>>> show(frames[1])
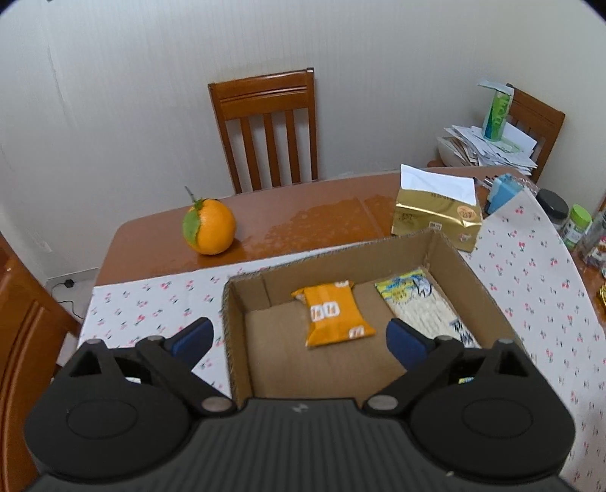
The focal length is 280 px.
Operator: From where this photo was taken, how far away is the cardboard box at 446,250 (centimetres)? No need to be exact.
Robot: 29 cm
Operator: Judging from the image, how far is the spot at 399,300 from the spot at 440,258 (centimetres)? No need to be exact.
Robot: 7 cm
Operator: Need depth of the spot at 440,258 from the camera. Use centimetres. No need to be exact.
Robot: 30 cm
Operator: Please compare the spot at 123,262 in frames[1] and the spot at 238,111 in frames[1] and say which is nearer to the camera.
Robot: The spot at 123,262 in frames[1]
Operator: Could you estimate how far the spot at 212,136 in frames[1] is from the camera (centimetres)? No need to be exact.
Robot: 100 cm
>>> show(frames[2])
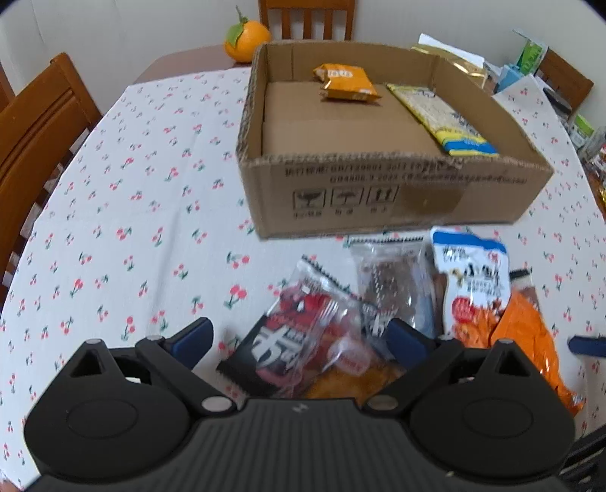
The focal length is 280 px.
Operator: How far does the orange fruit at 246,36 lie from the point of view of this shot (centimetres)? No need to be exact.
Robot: 34 cm
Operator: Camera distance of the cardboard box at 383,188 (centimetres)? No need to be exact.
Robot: 17 cm
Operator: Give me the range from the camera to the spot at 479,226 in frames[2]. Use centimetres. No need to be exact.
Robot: 22 cm
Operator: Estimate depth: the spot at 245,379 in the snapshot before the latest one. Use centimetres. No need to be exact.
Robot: 24 cm
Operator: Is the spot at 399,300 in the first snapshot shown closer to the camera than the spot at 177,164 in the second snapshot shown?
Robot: No
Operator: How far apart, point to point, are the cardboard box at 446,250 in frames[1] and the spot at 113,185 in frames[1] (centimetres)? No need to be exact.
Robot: 129 cm
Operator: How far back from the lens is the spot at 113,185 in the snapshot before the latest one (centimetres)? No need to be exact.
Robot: 104 cm
